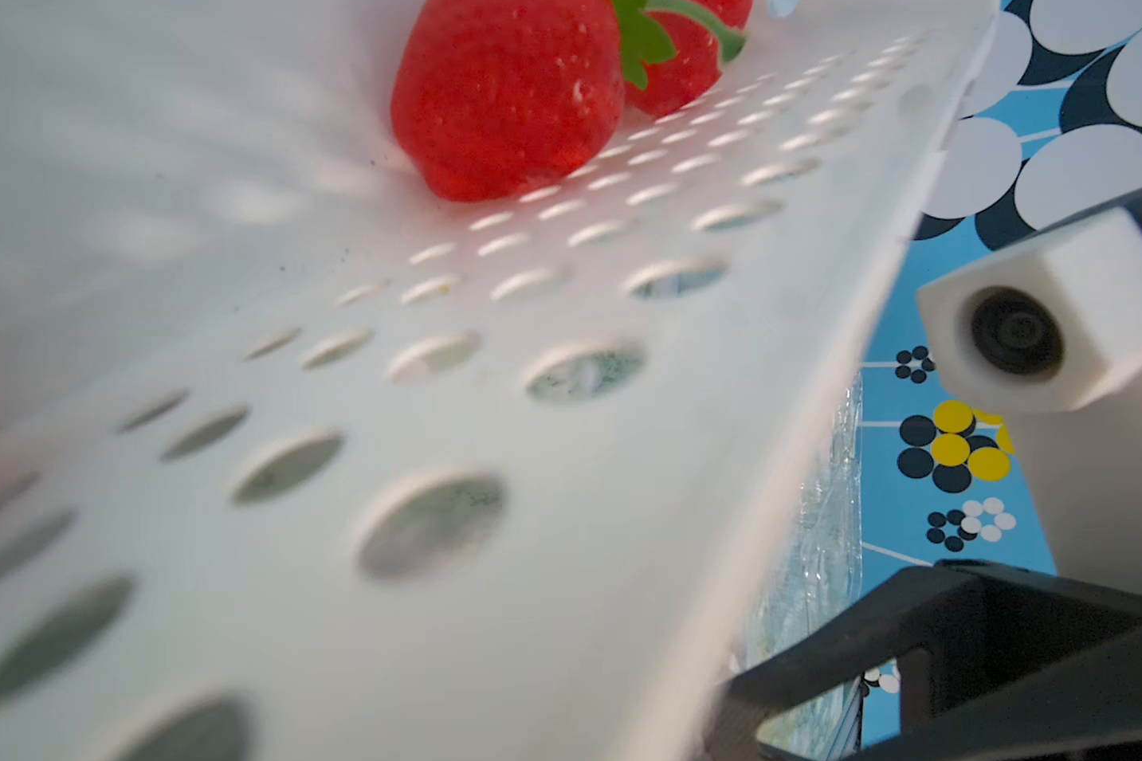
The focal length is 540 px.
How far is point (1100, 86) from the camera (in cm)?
42.7
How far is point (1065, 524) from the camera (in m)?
0.13
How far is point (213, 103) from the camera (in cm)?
7.6
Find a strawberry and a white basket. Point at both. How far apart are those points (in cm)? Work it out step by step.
Strawberry: at (511, 90), depth ≈ 8.7 cm
White basket: at (134, 286), depth ≈ 7.1 cm
Gap in the image plane ≈ 6.1 cm
Depth gap = 8.7 - 7.1 = 1.6 cm
Distance = √(gap in the image plane² + depth gap²) = √(6.1² + 1.6²) = 6.3 cm
